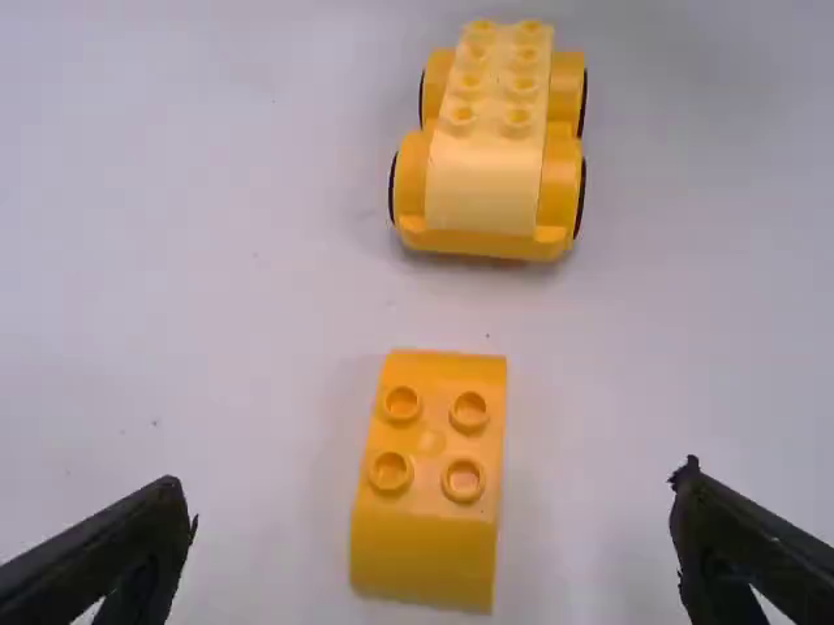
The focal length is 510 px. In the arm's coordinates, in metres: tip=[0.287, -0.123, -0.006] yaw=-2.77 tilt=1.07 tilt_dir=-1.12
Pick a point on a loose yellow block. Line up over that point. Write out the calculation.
Loose yellow block: at (424, 548)
Going straight down, the gripper lands at: (441, 521)
Gap right in the image ≈ -0.004 m
Gap up in the image ≈ -0.004 m
Image right, in the arm's axes = (cos(yaw), sin(yaw)) = (cos(-2.77), sin(-2.77)) = (-0.932, -0.363)
Image up, in the arm's axes = (-sin(yaw), cos(yaw)) = (0.363, -0.932)
Move = gap right × image right + gap up × image up = -0.004 × (-0.932, -0.363) + (-0.004) × (0.363, -0.932) = (0.002, 0.005) m
Target = tip + move = (0.287, -0.123) + (0.002, 0.005) = (0.289, -0.118) m
Length of the move = √(0.002² + 0.005²) = 0.005 m
Lined up already (within 0.02 m)? 0.005 < 0.02, so yes
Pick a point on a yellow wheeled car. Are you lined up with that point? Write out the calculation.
Yellow wheeled car: at (482, 182)
Going straight down, the gripper lands at: (441, 521)
Gap right in the image ≈ 0.016 m
Gap up in the image ≈ 0.087 m
Image right, in the arm's axes = (cos(yaw), sin(yaw)) = (cos(-2.77), sin(-2.77)) = (-0.932, -0.363)
Image up, in the arm's axes = (-sin(yaw), cos(yaw)) = (0.363, -0.932)
Move = gap right × image right + gap up × image up = 0.016 × (-0.932, -0.363) + 0.087 × (0.363, -0.932) = (0.017, -0.087) m
Target = tip + move = (0.287, -0.123) + (0.017, -0.087) = (0.304, -0.210) m
Length of the move = √(0.017² + (-0.087)²) = 0.089 m
Lined up (within 0.02 m)? 0.089 ≥ 0.02, so no
